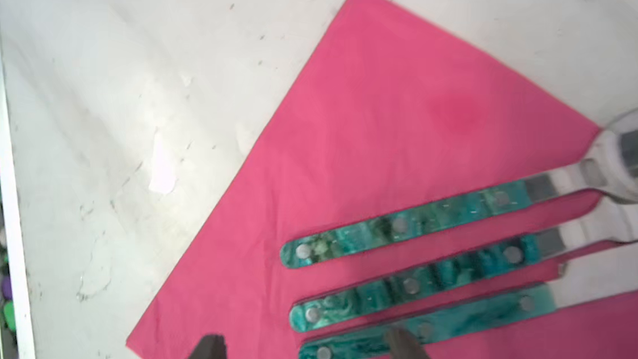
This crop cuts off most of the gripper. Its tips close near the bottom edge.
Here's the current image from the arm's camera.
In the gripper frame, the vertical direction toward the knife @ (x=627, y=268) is down.
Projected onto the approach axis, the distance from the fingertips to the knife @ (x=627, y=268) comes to 2.5 in.
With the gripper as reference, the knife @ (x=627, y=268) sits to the right.
